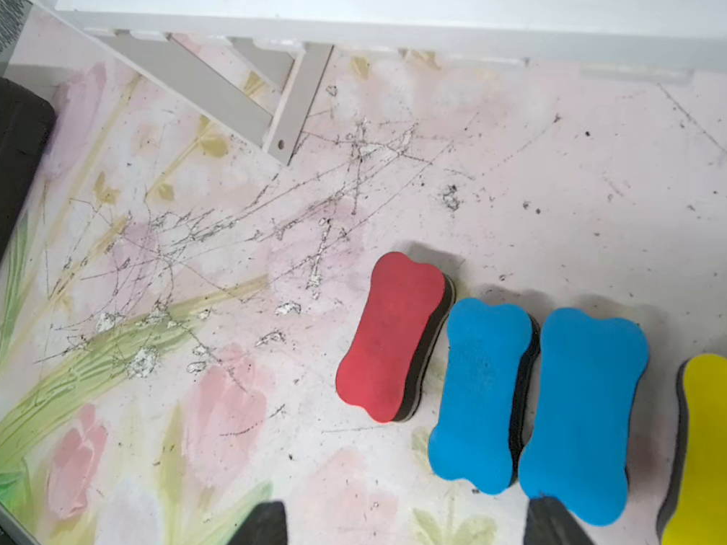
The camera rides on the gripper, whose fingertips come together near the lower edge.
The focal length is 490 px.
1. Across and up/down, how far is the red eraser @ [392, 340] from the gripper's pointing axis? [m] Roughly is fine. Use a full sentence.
The sideways and vertical offset from the gripper's axis to the red eraser @ [392, 340] is 0.01 m left and 0.05 m down.
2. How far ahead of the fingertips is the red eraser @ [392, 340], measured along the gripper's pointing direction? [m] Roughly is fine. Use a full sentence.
Ignoring sideways offset, the red eraser @ [392, 340] is ahead of the fingertips along the tool axis by 0.12 m.
